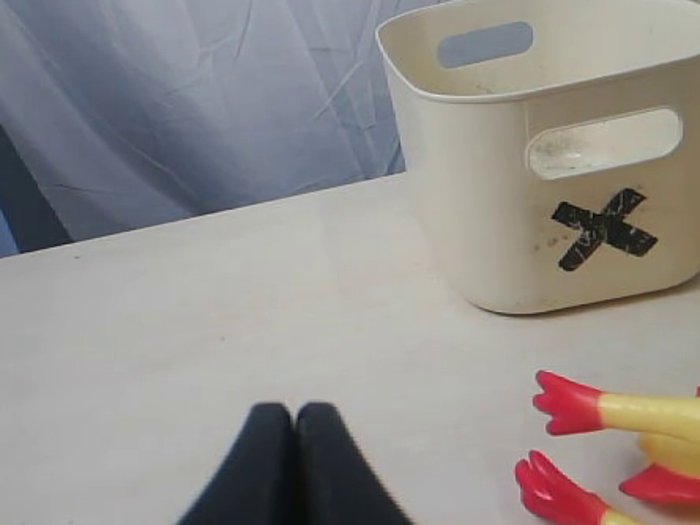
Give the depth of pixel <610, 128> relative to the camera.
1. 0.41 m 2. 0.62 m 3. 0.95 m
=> 2.
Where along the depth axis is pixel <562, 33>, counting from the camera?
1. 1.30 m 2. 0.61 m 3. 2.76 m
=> 2.
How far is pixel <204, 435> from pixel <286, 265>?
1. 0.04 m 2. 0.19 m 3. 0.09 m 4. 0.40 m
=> 2.
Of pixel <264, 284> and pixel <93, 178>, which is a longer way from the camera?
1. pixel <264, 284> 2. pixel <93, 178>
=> 2.
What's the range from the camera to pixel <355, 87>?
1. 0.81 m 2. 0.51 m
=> 1.
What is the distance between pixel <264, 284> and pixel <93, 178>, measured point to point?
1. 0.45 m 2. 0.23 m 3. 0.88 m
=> 1.
